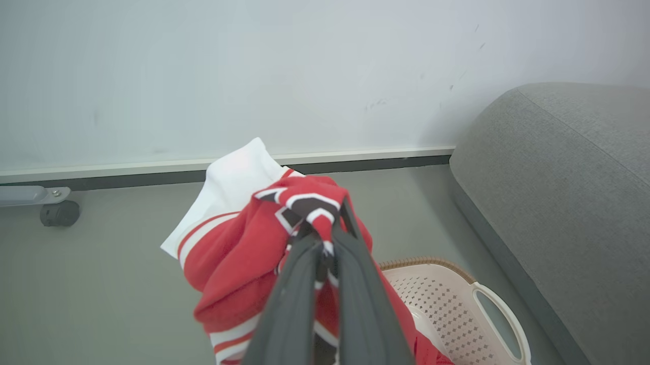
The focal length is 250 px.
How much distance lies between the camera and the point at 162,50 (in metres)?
0.400

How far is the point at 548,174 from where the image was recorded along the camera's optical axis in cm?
38.1

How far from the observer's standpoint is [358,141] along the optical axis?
2.061 feet

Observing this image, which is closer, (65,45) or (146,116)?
(65,45)

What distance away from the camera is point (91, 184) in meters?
0.534

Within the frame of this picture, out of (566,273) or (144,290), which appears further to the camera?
(144,290)

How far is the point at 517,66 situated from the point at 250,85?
0.618 meters

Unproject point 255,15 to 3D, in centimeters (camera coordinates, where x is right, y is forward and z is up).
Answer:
(-11.9, 39.6, 29.5)

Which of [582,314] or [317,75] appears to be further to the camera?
[317,75]

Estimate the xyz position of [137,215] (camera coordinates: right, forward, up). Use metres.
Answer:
(-0.418, 0.523, -0.051)

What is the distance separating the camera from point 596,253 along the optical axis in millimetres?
321

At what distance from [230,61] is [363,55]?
252 mm

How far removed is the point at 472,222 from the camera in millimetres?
555

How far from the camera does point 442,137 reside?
0.677 m

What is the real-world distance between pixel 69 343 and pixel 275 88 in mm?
567

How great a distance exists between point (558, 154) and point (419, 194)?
0.323 metres

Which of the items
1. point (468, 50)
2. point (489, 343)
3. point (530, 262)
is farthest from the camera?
point (468, 50)

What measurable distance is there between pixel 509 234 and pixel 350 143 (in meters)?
0.391

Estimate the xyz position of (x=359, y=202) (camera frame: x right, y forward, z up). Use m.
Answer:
(0.084, 0.627, -0.023)

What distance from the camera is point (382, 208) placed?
622 millimetres

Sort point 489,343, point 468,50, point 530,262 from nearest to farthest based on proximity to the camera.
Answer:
point 489,343, point 530,262, point 468,50

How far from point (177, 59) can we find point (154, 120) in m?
0.139

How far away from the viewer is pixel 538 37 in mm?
522
